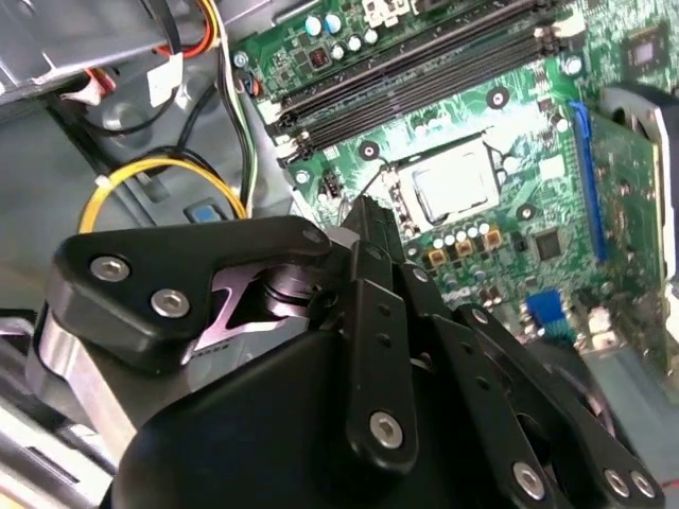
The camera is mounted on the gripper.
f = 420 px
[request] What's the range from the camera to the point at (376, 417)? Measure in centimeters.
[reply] 6.5 centimeters
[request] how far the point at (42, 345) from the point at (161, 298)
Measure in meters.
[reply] 0.026 meters
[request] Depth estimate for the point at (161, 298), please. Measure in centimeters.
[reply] 7.3 centimeters
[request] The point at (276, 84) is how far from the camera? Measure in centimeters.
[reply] 22.1 centimeters
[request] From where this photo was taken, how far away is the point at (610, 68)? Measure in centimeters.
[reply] 20.9 centimeters
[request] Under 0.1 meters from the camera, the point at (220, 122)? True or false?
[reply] false
